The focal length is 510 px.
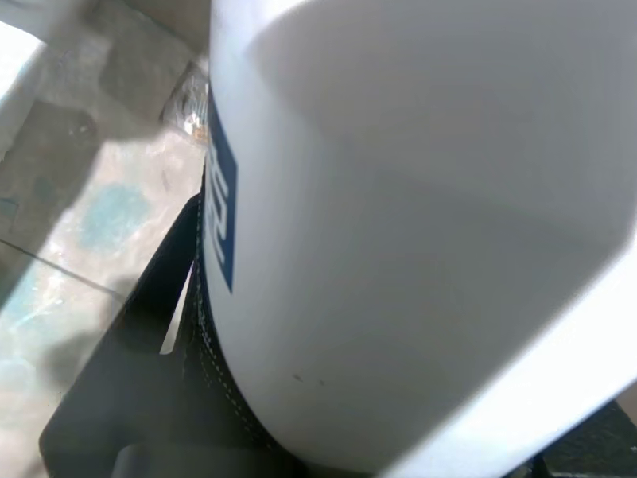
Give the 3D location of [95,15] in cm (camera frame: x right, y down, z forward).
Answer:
(-30.1, -30.1, 66.4)

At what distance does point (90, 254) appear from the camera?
0.578m

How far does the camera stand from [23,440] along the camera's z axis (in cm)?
51.1

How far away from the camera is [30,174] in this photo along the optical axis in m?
0.565

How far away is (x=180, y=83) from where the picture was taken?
71.0cm

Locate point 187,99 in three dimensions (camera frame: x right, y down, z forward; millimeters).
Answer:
(-186, -198, 710)

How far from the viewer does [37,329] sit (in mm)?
556

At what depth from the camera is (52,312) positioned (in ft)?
1.859

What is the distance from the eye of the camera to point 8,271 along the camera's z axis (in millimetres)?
555

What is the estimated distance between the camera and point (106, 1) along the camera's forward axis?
68.0 centimetres

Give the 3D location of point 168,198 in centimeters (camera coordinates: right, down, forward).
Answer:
(-19.2, -5.2, 64.5)

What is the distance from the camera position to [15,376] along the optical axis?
52.9 centimetres
